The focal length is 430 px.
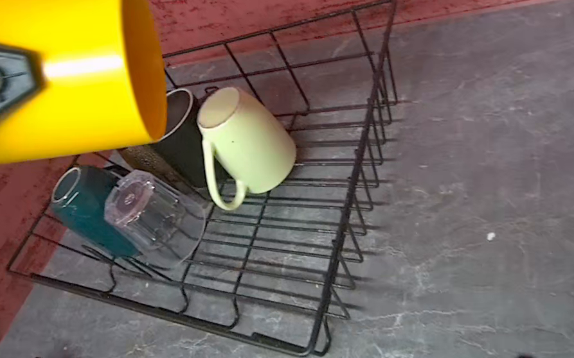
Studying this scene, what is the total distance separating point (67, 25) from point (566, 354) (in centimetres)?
37.3

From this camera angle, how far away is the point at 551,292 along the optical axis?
1.130 feet

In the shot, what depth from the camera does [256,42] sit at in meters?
0.757

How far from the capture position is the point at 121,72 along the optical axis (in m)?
0.183

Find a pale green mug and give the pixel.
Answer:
[249,144]

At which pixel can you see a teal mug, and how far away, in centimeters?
[83, 206], 51.6 centimeters

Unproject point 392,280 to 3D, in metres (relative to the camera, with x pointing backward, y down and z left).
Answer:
(-0.415, 0.087, -0.099)

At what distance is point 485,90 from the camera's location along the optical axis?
18.36 inches

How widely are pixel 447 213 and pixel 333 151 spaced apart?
0.160 meters

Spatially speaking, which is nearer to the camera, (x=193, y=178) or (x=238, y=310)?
(x=238, y=310)

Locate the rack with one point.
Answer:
(349, 230)

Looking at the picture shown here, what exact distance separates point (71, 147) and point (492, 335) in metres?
0.329

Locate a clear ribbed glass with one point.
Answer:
[151, 218]

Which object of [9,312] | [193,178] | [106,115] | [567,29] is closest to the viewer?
[106,115]

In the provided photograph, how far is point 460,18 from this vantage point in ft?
1.762

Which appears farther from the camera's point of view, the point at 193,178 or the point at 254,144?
the point at 193,178

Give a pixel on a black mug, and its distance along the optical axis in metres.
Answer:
[180,144], 0.511 metres

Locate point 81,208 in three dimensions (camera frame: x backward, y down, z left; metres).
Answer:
(-0.516, 0.030, 0.241)

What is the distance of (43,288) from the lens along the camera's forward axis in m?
0.697

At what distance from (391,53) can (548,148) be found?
0.237 m

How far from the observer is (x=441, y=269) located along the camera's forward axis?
396mm

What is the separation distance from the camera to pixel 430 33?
552 mm
